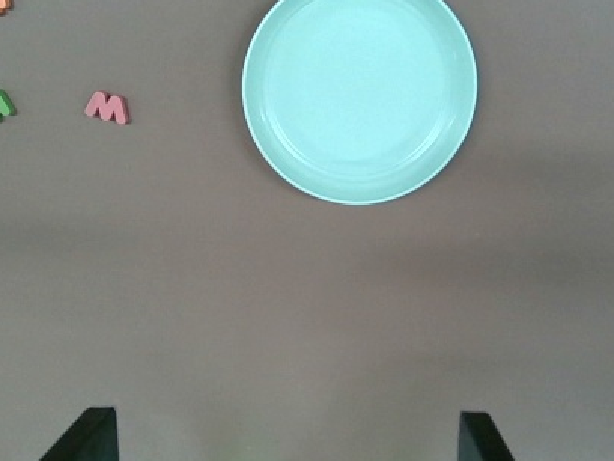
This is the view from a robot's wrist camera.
The point at x=41, y=433 has a depth from the camera of 66 centimetres.
Along the camera's viewing axis, the point at x=345, y=95 is 50 centimetres out.
The pale green plate at pixel x=360, y=86 appears at a camera distance of 50 centimetres.
The point at x=384, y=268 sits 57 centimetres from the camera.
